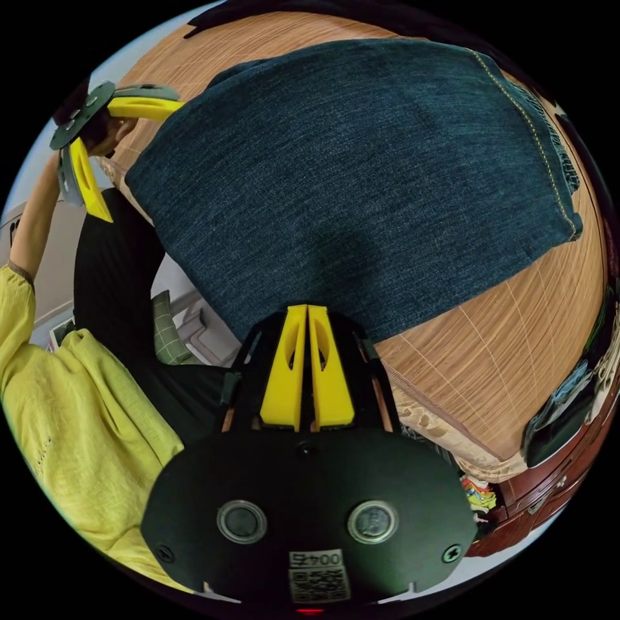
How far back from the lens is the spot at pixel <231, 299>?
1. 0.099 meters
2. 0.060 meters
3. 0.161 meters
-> 3.
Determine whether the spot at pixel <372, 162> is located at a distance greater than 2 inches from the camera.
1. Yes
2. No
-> 1.
